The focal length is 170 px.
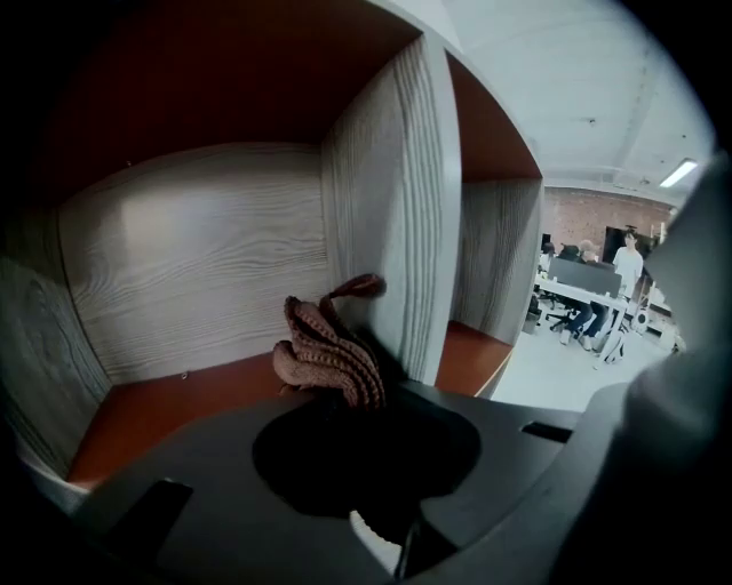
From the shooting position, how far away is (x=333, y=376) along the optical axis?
0.084 m

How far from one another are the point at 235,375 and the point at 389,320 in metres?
0.157

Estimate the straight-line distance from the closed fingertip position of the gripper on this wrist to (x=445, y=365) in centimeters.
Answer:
16.0

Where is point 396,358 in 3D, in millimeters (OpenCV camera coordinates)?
(17, 40, 100)

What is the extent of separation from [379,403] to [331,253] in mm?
126

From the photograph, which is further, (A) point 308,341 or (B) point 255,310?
(B) point 255,310

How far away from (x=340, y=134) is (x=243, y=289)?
0.156m

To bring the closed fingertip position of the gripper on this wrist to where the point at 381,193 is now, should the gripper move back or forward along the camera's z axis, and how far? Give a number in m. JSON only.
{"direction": "back", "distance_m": 0.033}

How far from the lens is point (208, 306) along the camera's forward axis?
129 millimetres

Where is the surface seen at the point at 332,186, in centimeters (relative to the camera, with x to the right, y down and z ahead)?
(-2.9, -8.7, 12.8)

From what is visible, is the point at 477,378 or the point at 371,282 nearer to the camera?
the point at 371,282

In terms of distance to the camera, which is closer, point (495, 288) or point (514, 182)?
point (514, 182)

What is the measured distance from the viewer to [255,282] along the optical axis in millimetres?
147

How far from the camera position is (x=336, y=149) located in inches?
4.29

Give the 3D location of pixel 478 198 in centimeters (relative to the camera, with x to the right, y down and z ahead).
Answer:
(18.5, -15.7, 23.6)

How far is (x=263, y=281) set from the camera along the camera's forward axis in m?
0.151

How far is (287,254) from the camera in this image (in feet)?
0.509

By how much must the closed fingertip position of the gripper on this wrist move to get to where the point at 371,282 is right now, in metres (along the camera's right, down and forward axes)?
(-0.006, -0.059, -0.009)

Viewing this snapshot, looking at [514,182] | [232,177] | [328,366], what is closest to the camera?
[328,366]

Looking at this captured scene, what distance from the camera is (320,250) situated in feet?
0.555

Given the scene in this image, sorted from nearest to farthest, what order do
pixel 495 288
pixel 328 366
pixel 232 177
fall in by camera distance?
pixel 328 366 → pixel 232 177 → pixel 495 288

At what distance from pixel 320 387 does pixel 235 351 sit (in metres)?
0.130

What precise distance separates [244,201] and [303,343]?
134mm

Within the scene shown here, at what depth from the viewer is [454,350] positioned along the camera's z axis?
24.8 centimetres

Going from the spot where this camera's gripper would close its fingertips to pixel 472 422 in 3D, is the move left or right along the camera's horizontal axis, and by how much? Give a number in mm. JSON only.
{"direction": "right", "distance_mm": 28}

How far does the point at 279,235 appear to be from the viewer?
14.7cm
